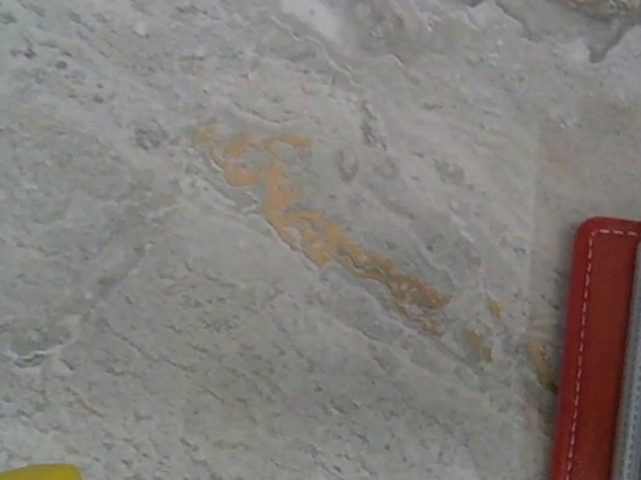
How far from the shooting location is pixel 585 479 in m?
0.132

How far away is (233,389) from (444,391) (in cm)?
4.9

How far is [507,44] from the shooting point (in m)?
0.143

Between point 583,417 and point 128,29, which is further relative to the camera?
point 128,29

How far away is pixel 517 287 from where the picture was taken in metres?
0.139

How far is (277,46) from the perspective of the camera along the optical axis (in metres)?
0.150

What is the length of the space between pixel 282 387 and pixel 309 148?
5.6 centimetres

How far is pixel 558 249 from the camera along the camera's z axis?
0.138 m

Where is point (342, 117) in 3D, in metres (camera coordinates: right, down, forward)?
(0.005, -0.029, 0.147)

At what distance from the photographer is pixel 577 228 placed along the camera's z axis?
0.453 ft

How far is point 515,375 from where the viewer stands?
0.138 metres

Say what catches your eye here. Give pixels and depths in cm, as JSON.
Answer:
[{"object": "marbled grey worktop", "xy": [189, 205], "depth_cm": 15.0}]

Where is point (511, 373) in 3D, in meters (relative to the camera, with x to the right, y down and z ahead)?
(0.044, 0.031, 0.138)

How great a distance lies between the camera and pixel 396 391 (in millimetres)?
141

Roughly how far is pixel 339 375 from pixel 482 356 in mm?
34

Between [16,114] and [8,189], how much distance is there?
0.060 ft
